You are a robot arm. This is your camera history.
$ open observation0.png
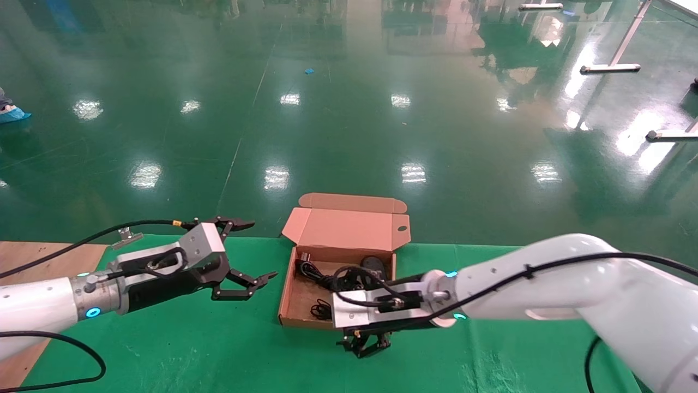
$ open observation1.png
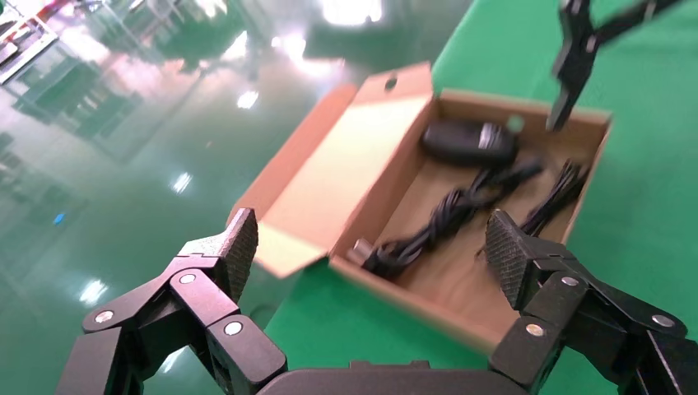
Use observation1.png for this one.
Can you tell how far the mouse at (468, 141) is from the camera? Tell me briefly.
38.5 cm, roughly.

